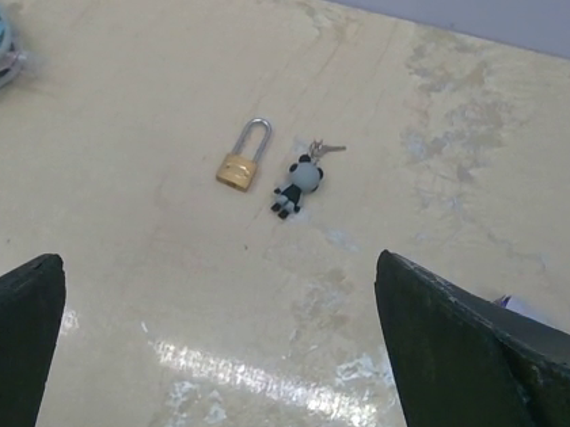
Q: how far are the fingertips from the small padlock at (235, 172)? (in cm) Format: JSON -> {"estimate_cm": 33.0}
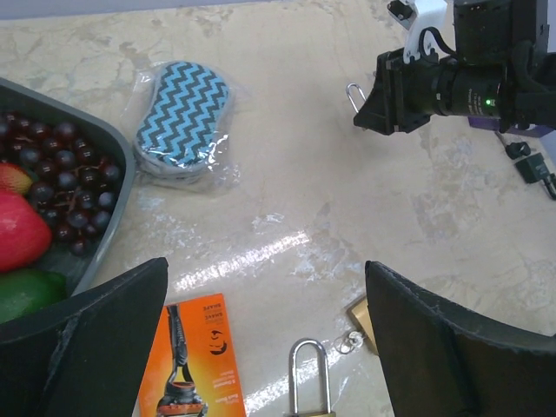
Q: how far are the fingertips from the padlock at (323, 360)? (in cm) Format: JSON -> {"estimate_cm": 31.5}
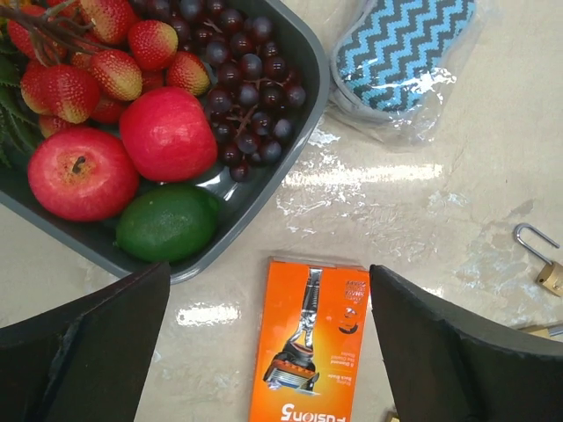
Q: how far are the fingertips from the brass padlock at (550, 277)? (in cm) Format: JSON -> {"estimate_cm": 36.0}
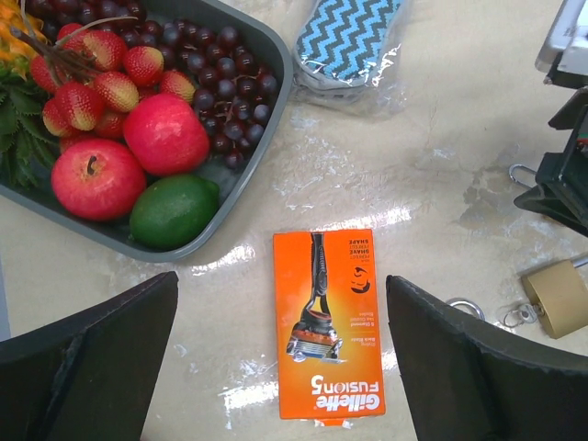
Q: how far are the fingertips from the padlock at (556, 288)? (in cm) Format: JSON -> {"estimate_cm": 34.0}
